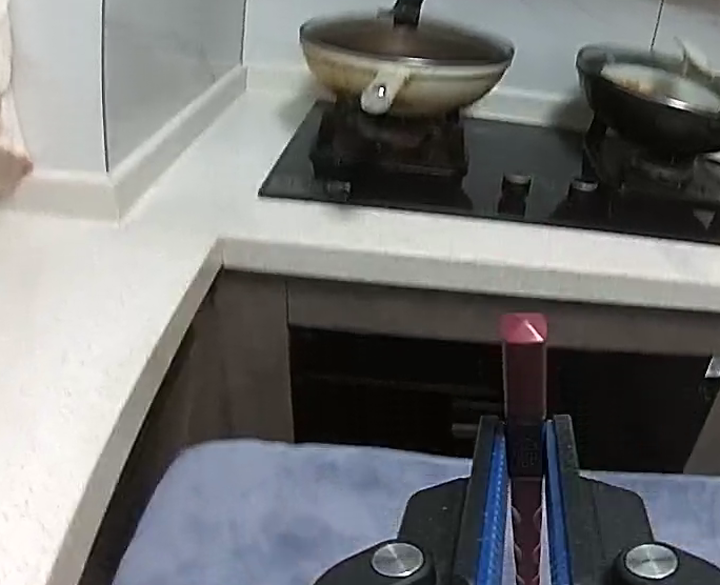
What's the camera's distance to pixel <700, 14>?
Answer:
I'd say 104.6 centimetres.
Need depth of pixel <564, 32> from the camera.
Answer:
I'd estimate 110.5 centimetres.
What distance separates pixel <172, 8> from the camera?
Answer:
80.1 centimetres or so.
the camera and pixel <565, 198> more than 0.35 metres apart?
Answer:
yep
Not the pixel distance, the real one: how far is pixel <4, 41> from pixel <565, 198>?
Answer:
76.0 centimetres or so.
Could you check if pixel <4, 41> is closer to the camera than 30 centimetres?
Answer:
nope
